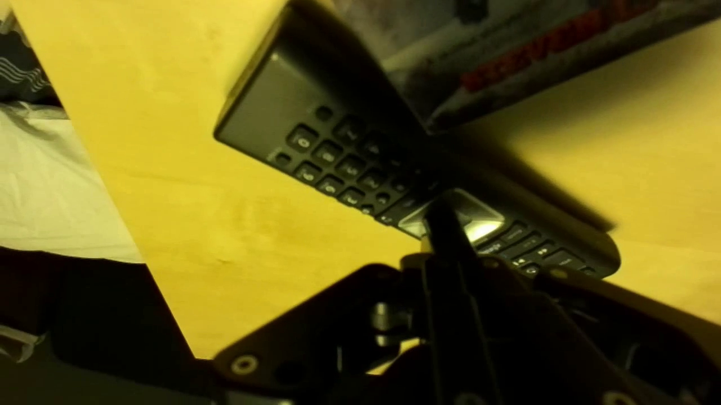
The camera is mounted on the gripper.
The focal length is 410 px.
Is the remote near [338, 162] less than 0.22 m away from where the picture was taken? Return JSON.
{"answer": true}
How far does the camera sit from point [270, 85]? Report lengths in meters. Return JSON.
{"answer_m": 0.128}
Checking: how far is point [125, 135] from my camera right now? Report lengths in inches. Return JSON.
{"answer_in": 6.9}
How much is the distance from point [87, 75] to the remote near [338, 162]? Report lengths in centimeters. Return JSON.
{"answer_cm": 9.9}
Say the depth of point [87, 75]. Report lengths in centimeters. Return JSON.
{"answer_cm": 15.3}
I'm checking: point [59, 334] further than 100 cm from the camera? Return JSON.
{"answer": true}
